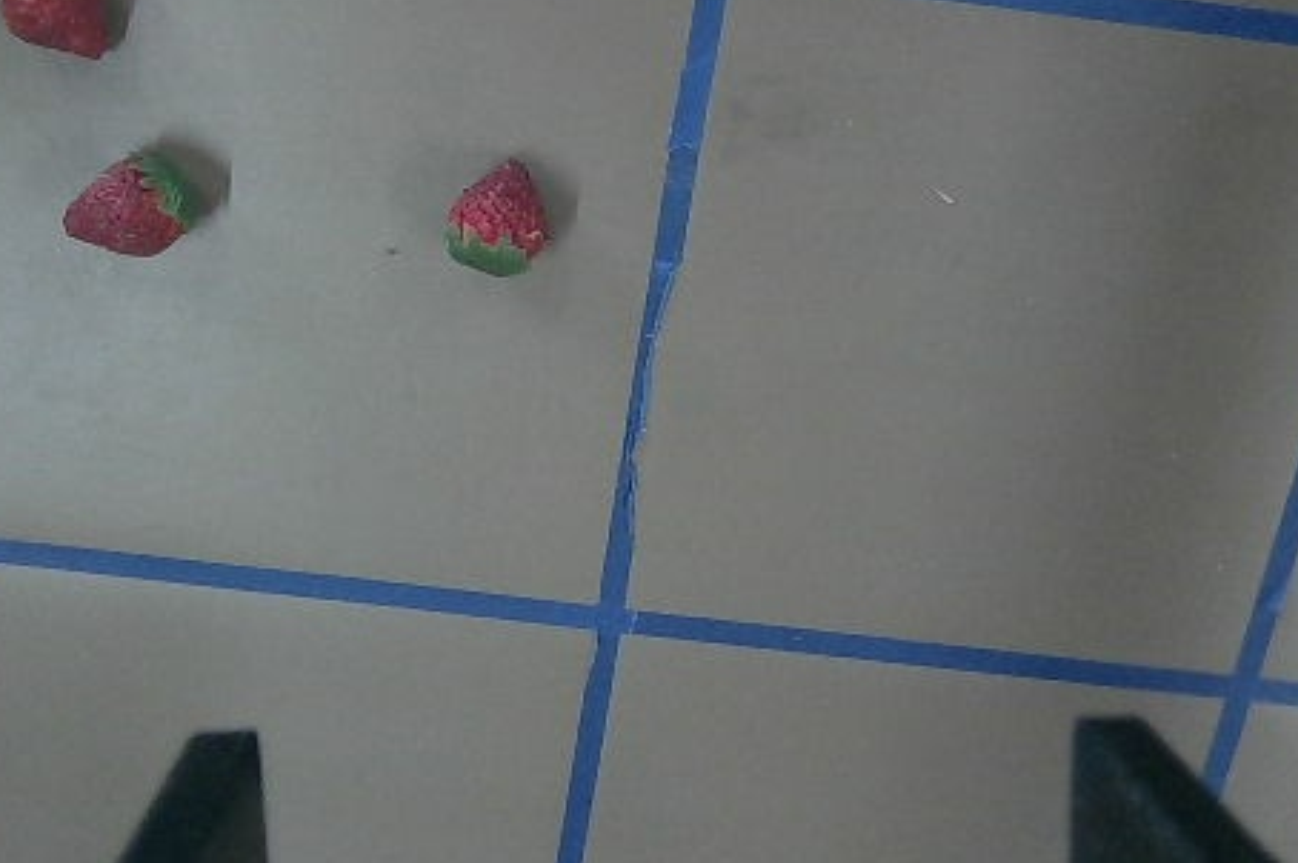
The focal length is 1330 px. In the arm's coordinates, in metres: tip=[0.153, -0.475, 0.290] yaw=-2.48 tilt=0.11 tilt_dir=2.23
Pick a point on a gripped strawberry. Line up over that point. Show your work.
Gripped strawberry: pixel (493, 224)
Spot straight below the gripper: (601, 265)
Gap right in the picture ~ -0.034 m
Gap up in the picture ~ 0.020 m
Picture right, in the arm's axes = (cos(yaw), sin(yaw)) = (cos(-2.48), sin(-2.48)) = (-0.789, -0.614)
Picture up, in the arm's axes = (-sin(yaw), cos(yaw)) = (0.614, -0.789)
Move = gap right * picture right + gap up * picture up = -0.034 * (-0.789, -0.614) + 0.020 * (0.614, -0.789) = (0.039, 0.005) m
New position = tip + move = (0.153, -0.475) + (0.039, 0.005) = (0.192, -0.470) m
Distance to move = sqrt(0.039**2 + 0.005**2) = 0.039 m
Already lined up (within 0.02 m)? 0.039 >= 0.02, so no
